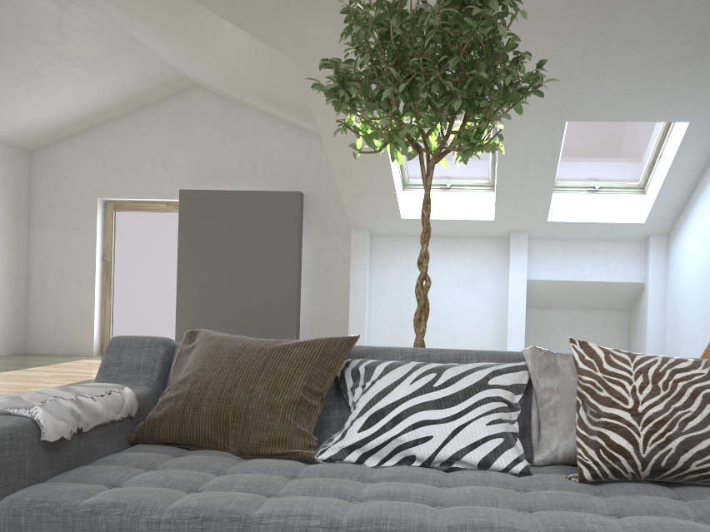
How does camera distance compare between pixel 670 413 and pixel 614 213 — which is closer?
pixel 670 413

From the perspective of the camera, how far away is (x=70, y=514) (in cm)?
145

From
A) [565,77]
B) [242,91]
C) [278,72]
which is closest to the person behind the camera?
[565,77]

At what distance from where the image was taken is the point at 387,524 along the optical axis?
1.35m

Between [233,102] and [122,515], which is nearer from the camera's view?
[122,515]

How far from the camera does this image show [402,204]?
333 inches

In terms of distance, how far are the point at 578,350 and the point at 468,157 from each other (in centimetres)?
93

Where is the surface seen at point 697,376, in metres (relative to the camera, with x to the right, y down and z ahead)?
(0.81, 0.26, 1.69)

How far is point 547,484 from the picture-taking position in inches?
64.8

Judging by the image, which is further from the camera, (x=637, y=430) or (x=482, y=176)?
(x=482, y=176)

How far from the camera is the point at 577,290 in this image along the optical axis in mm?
8669

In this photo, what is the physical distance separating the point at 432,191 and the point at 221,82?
112 inches

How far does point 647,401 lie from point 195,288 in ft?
28.1

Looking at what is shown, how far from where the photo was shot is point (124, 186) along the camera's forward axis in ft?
34.0

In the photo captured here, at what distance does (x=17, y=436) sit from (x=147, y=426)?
0.47m

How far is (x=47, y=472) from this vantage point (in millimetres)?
1679

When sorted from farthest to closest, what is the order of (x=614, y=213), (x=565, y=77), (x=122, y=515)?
(x=614, y=213), (x=565, y=77), (x=122, y=515)

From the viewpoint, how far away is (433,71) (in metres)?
2.49

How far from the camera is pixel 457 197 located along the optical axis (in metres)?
8.34

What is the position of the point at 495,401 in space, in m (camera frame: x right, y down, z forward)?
(0.36, 0.35, 1.87)

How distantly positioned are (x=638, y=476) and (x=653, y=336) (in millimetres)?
7007

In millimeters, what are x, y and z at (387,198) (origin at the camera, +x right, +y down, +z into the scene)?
(351, -725, 8054)

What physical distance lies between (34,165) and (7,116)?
1295mm
